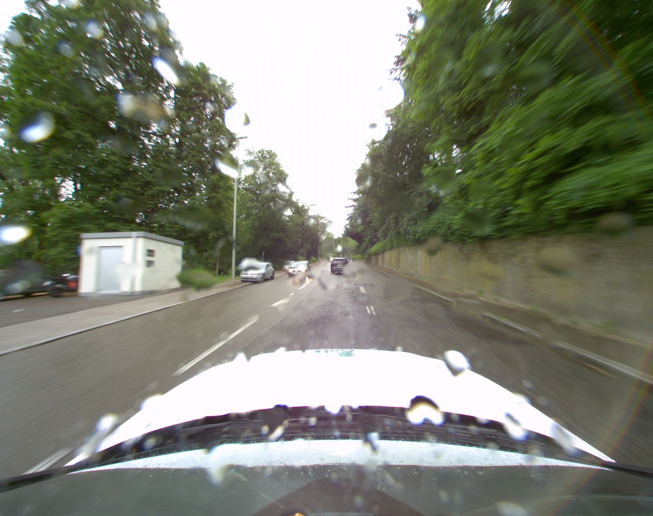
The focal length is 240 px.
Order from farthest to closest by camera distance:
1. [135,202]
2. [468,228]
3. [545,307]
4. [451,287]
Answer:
[135,202], [451,287], [468,228], [545,307]

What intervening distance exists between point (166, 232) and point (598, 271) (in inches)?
872

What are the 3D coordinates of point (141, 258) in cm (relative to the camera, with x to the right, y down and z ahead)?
(-929, 9, 1198)

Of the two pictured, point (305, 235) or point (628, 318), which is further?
point (305, 235)

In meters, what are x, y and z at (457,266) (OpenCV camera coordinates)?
(5.54, 0.42, 10.68)

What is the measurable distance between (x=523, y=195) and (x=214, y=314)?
28.1 ft

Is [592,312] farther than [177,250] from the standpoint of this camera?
No

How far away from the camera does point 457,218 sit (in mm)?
8875

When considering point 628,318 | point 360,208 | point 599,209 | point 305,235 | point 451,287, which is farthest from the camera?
point 305,235

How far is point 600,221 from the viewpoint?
4666 mm

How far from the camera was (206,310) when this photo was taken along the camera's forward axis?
25.2ft

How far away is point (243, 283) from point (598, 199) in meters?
16.3

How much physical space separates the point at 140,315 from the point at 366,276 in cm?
1484

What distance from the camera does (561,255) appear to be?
5446 millimetres

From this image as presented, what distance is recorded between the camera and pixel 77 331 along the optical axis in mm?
5893

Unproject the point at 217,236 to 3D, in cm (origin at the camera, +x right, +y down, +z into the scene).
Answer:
(-1058, -182, 2270)

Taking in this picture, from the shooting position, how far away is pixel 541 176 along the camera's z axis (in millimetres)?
6004

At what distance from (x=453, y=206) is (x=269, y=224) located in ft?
79.3

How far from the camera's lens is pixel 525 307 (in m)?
6.48

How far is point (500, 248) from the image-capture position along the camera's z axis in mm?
7679

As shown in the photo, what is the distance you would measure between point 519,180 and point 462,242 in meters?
3.67

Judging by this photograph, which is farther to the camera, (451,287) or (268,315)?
(451,287)

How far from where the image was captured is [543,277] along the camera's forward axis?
5957 mm
